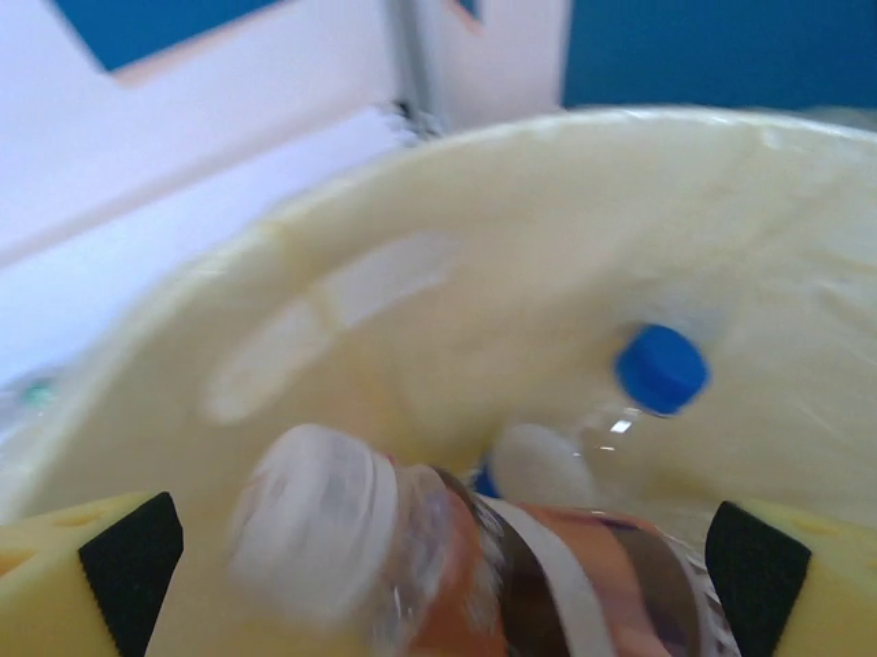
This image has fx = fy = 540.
The horizontal offset in the image from the tool tip to the bin near (411,192) is 0.9 cm left.
Relative to the end effector, the blue-capped bottle near (661,367) falls on the right.
In the camera picture, the jaws need to travel toward the bin near (411,192) by going up.
Measured from the camera, the bin near (411,192) is 14.9 cm away.
The gripper's remaining advance to be level with the blue-capped bottle near (661,367) is 9.4 cm.
